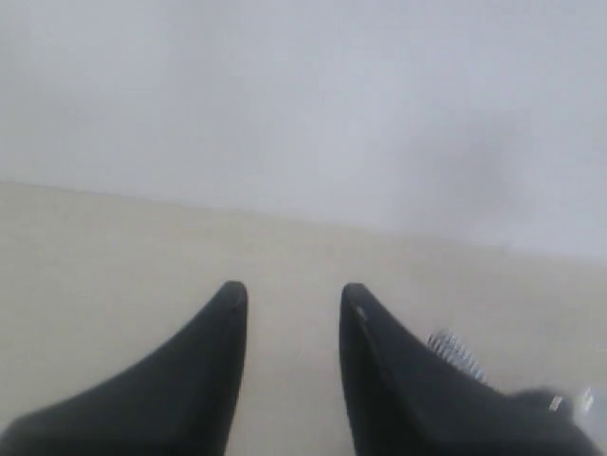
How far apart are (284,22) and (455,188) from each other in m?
0.328

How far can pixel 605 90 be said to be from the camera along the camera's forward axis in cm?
60.4

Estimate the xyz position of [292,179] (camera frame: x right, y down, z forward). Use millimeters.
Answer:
(-13, -40, 676)

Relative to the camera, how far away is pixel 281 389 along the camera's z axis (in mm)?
407

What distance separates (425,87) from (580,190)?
0.269 meters

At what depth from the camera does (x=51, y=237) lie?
575 mm

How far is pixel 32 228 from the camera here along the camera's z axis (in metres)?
0.589

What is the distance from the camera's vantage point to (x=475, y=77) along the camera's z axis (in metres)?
0.606

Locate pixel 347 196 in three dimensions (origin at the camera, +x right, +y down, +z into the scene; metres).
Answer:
(0.067, -0.016, 0.684)

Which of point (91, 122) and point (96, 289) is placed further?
point (91, 122)

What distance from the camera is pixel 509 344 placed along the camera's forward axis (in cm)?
52.0

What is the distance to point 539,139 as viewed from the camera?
0.635 meters

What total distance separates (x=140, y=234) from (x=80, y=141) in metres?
0.169

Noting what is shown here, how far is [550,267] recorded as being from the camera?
0.712 meters

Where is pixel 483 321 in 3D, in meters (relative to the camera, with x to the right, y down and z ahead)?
(0.213, 0.135, 0.553)

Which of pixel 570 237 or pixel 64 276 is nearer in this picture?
pixel 64 276

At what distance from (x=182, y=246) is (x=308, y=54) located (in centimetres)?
29.6

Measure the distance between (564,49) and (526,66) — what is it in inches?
1.85

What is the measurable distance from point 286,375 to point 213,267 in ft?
0.620

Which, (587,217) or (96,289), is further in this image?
(587,217)

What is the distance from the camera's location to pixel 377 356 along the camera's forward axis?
0.084 meters
